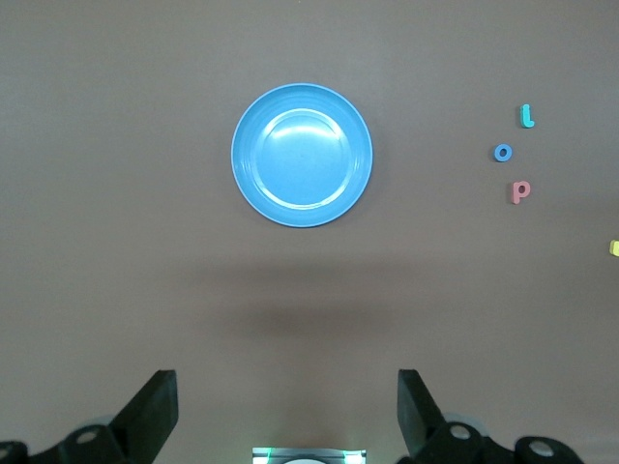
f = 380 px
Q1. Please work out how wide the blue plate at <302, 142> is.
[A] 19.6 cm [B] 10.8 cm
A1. A

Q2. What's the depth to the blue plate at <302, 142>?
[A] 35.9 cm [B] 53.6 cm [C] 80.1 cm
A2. B

